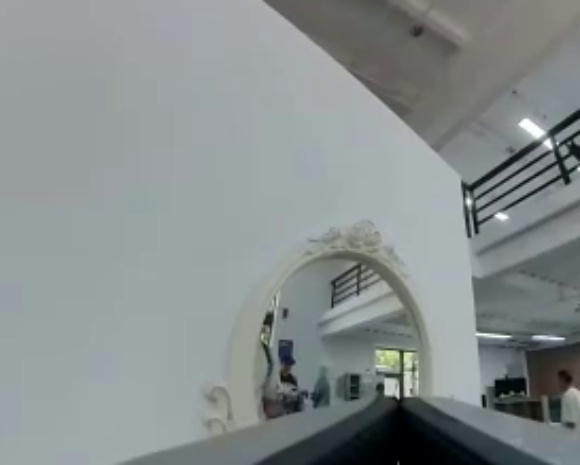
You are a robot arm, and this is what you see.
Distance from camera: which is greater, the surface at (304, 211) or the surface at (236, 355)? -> the surface at (304, 211)
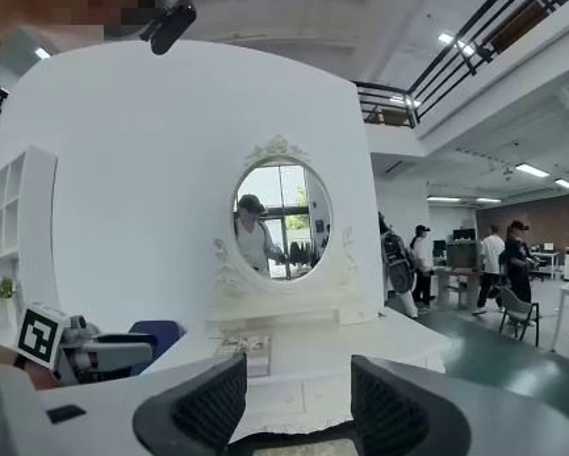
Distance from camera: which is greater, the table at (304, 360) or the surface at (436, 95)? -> the surface at (436, 95)
